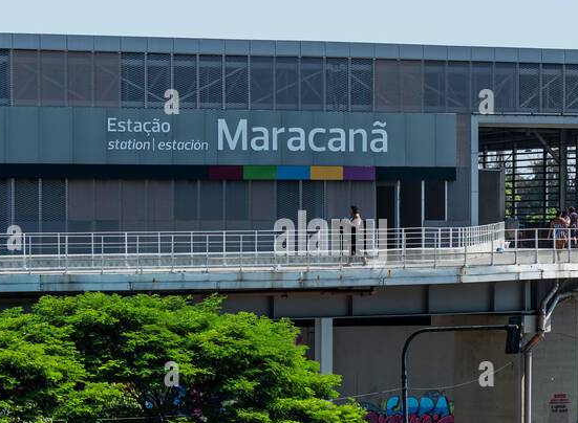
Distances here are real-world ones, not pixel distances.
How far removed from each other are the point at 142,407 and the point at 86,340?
2.43m

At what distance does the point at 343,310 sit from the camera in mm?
43088

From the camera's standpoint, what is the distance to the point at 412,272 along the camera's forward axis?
42.7 meters

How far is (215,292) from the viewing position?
133ft

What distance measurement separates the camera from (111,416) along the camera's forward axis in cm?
3424

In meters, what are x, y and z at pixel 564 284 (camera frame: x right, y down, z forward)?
(9.62, 2.54, 48.92)

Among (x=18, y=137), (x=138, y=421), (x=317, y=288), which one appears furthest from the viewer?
(x=18, y=137)

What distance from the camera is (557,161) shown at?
75.4m

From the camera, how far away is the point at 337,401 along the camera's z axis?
65082 mm

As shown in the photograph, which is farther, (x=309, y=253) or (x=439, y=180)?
(x=439, y=180)

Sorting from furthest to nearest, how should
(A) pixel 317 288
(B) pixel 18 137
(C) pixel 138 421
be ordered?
(B) pixel 18 137 → (A) pixel 317 288 → (C) pixel 138 421

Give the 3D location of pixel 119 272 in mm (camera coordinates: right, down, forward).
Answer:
(-4719, 1711, 39371)

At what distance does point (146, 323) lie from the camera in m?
36.0

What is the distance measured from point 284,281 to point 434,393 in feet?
77.5

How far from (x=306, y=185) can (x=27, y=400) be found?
1258 inches

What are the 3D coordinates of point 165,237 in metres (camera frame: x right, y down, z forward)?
(-5.35, 1.12, 61.37)

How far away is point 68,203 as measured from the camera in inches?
2389

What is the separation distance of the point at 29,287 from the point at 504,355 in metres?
15.8

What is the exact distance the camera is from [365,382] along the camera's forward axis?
6372 cm

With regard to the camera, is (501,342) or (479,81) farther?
(479,81)

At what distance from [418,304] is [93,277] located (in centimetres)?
1084

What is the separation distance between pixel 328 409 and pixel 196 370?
4071 mm

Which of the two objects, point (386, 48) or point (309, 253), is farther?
point (386, 48)
